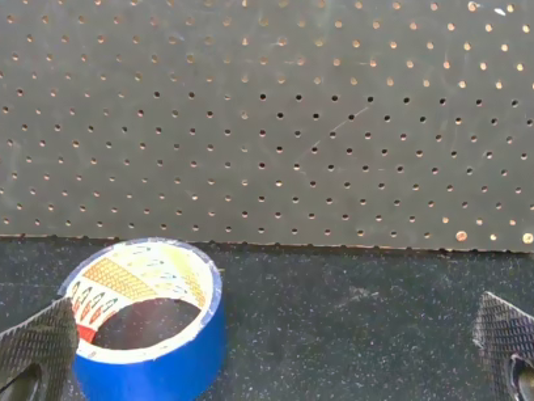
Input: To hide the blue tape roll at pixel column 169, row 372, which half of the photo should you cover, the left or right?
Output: Left.
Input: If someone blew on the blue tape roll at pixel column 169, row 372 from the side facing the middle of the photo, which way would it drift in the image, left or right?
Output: Left.
